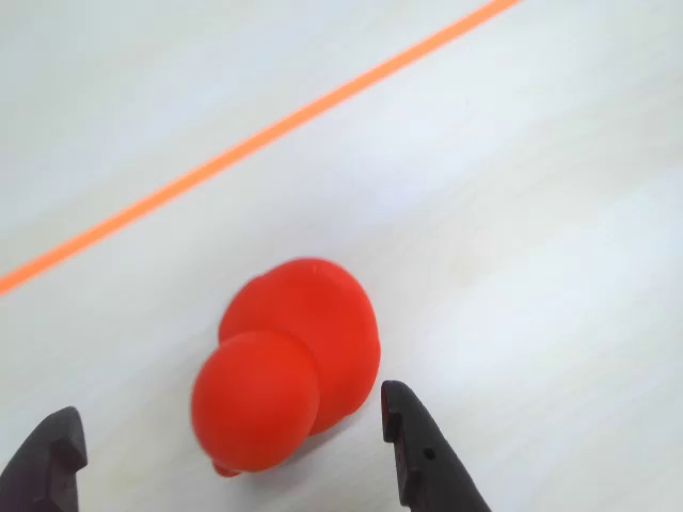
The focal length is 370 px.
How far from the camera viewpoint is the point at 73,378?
0.165 meters

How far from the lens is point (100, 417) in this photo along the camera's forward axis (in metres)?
0.156

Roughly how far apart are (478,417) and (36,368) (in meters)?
0.190

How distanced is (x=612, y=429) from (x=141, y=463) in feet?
0.579

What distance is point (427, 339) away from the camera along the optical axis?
0.153m

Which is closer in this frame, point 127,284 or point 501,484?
point 501,484

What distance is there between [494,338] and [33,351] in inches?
8.04

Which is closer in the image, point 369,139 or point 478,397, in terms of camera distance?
point 478,397

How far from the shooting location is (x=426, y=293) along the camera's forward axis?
0.531 ft

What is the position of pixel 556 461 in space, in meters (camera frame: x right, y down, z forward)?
(0.086, 0.063, 0.130)

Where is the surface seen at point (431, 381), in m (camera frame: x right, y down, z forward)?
(0.047, 0.040, 0.146)

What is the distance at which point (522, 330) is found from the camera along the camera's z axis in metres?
0.150

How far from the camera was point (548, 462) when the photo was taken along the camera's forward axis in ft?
0.427

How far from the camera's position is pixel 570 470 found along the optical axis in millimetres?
128

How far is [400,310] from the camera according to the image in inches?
6.31

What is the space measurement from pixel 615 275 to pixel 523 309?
1.68 inches
